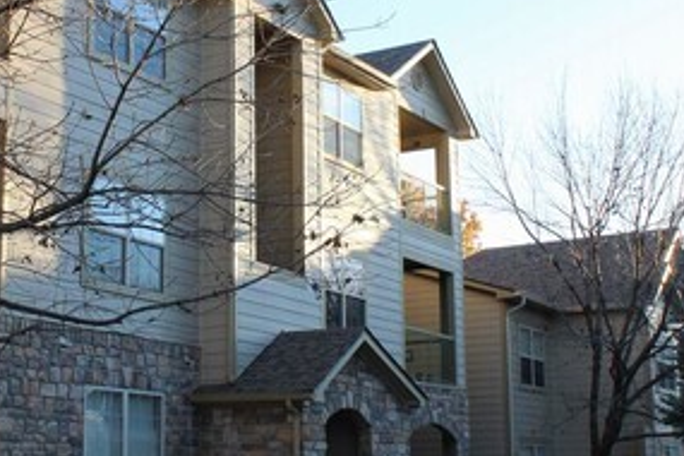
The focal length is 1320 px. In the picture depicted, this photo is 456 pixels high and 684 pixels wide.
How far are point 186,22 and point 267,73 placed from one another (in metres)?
2.34

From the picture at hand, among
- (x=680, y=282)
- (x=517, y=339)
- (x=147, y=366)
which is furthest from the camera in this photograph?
(x=517, y=339)

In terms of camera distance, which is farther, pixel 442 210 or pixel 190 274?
pixel 442 210

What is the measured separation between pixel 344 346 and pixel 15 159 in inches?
333

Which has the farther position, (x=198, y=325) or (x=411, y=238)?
(x=411, y=238)

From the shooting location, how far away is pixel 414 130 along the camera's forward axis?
2893cm

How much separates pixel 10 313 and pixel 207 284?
4365 mm

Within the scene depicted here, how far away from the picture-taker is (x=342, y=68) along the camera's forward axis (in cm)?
2446

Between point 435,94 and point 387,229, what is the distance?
4.14 meters

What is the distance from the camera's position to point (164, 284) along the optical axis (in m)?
20.0

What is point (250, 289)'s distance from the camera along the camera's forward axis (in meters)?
21.0

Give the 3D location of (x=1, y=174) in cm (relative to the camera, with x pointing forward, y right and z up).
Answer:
(1539, -404, 64)

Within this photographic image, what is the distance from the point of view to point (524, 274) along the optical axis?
36.1 m

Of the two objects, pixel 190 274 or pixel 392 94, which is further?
pixel 392 94

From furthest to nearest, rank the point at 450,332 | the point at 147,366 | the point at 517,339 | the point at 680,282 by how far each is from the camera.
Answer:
the point at 517,339 > the point at 450,332 > the point at 680,282 > the point at 147,366

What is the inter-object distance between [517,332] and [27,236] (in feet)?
58.1

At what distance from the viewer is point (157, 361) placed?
775 inches

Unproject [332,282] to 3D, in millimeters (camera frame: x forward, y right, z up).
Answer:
(23564, -182, -957)

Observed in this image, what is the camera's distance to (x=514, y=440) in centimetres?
3160

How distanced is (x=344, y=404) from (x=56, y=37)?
23.8 ft

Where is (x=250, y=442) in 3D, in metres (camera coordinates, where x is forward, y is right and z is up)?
(19.97, -1.38, -3.25)

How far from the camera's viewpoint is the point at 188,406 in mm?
20274

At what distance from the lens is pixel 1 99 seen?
55.8 feet
